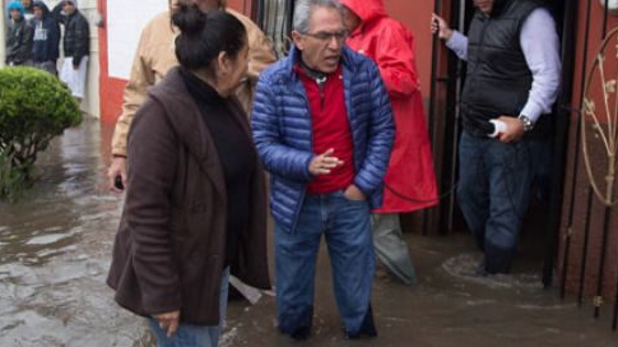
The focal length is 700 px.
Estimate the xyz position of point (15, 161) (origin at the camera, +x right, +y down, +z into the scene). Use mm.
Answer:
(-2652, -112, 6462)

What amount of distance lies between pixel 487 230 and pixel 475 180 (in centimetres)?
30

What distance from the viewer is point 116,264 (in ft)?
8.08

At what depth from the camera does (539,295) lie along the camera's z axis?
381 centimetres

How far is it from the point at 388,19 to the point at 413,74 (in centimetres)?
34

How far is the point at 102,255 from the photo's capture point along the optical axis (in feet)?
15.2

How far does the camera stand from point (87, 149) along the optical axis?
8658mm

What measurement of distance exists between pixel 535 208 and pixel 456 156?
145cm

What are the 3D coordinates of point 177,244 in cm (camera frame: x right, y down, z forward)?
(-43, 23, 235)

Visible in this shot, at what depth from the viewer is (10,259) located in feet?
14.9

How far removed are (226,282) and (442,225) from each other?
2.59 m

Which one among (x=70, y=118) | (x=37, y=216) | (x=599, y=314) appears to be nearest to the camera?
(x=599, y=314)

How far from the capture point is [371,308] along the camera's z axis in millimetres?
3465

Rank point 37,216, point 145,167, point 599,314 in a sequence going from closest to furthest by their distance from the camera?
1. point 145,167
2. point 599,314
3. point 37,216

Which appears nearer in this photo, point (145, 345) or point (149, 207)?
point (149, 207)

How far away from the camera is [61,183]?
683cm

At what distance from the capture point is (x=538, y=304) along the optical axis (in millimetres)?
3677

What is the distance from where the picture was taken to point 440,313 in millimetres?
3608

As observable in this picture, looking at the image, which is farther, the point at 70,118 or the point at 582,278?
the point at 70,118

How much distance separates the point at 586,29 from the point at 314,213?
166 cm

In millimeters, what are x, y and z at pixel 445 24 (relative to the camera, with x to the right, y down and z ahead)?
(852, -927, 4345)

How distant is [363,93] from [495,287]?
156cm

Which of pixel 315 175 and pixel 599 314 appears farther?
pixel 599 314
